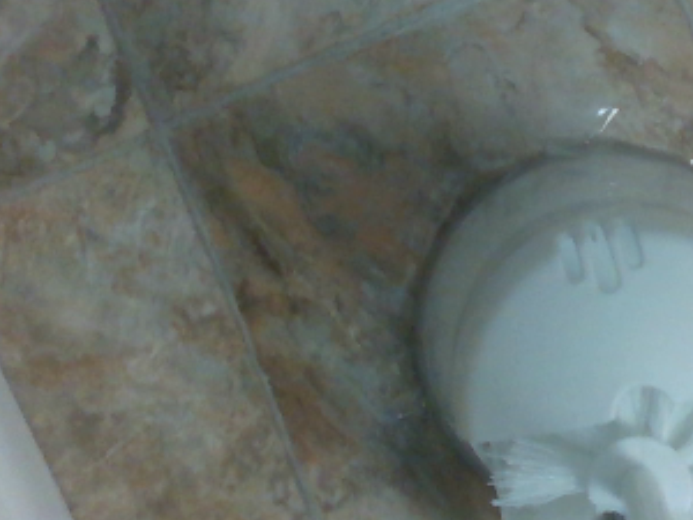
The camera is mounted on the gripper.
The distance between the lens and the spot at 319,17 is 20 inches.
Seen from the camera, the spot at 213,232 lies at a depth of 21 inches.
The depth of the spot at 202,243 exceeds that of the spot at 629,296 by 7 inches.
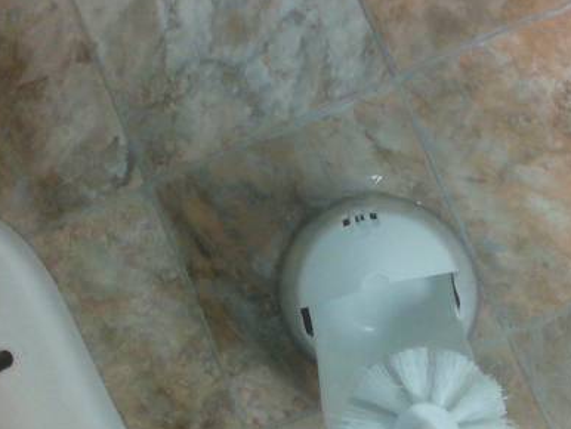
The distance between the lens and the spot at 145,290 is 25 inches.
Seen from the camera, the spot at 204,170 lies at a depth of 26 inches.
